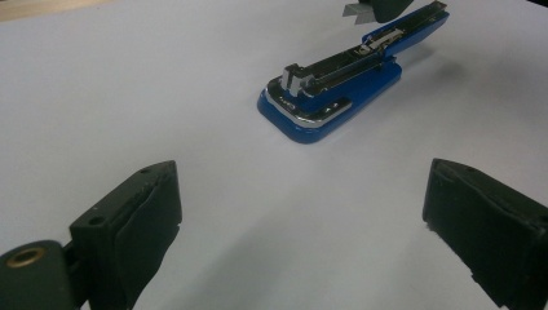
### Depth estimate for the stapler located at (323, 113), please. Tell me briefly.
The camera is 0.196 meters from the stapler located at (323, 113).

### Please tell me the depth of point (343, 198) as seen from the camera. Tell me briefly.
Roughly 0.172 meters from the viewpoint.

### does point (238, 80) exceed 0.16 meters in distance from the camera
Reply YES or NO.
YES

